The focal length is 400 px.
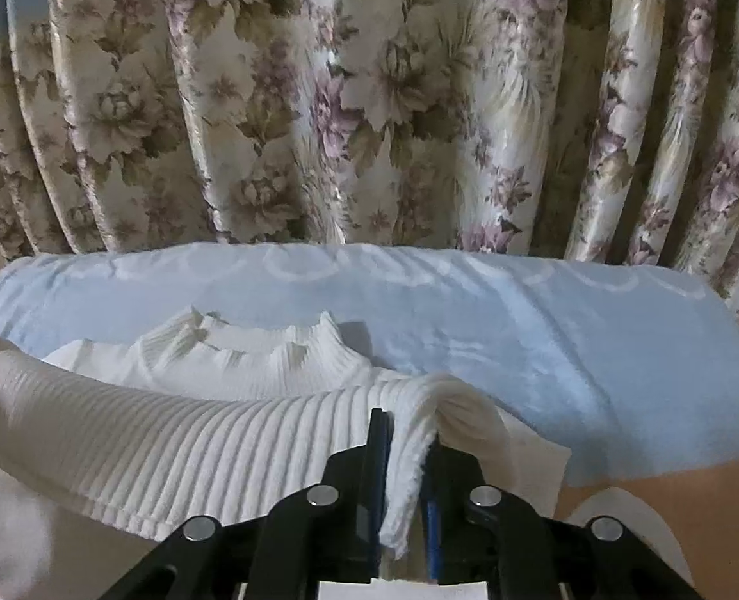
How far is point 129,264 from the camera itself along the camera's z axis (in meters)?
0.410

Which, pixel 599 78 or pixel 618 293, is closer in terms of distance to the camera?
pixel 618 293

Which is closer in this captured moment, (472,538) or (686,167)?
(472,538)

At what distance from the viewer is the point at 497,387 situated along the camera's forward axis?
260 mm

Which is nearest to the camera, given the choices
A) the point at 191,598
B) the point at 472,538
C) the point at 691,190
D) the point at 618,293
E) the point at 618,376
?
the point at 191,598

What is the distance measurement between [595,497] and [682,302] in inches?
10.08

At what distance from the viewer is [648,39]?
0.291m

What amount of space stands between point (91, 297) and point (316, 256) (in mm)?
268

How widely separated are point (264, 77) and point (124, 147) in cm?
26.2

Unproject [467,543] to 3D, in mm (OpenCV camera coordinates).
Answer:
(19, 47, 65)

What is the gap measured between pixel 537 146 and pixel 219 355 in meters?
0.410

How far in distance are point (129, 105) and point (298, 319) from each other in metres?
0.513

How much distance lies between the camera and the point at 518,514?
0.066 meters

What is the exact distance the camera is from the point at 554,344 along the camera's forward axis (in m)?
0.281

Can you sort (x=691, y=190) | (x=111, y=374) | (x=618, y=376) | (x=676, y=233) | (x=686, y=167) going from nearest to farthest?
(x=618, y=376)
(x=111, y=374)
(x=686, y=167)
(x=691, y=190)
(x=676, y=233)

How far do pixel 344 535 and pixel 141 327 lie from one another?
33.1 centimetres

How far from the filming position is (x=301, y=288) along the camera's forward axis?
14.00 inches

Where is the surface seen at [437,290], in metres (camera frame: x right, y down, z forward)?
(0.060, -0.009, 0.344)

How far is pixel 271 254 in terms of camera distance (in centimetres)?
40.3

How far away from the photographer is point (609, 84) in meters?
0.359

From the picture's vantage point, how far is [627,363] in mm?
264

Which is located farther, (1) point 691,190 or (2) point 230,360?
(1) point 691,190

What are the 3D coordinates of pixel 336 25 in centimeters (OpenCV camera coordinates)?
(-4.1, -30.1, 35.5)
